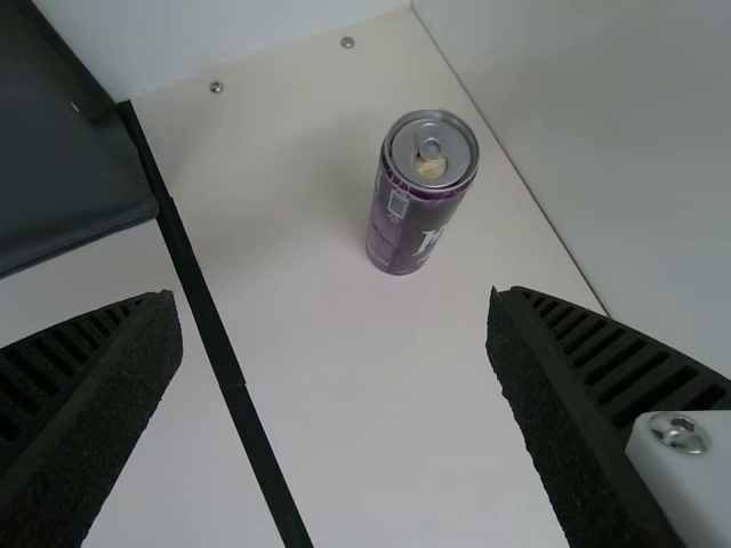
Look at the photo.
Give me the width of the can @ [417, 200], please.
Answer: approx. 5.5 cm
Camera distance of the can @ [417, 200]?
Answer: approx. 25.2 cm
